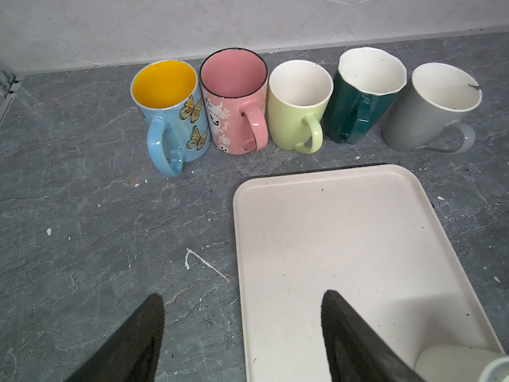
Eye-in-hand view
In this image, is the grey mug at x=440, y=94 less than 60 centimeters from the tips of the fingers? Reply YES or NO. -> YES
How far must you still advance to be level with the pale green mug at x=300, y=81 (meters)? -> approximately 0.292 meters
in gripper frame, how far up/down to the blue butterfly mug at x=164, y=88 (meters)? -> 0.049 meters up
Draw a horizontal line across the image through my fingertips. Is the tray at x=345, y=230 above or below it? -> above
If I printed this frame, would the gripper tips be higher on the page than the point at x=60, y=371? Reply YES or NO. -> YES
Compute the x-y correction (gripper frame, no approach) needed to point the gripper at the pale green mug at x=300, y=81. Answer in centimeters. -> 8.4 centimeters right, 5.7 centimeters up
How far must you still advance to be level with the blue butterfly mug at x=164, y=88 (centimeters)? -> approximately 28.1 centimeters
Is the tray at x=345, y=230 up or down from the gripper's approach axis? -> down
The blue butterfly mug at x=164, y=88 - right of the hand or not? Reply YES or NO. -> NO
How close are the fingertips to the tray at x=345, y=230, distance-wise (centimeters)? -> approximately 25.6 centimeters
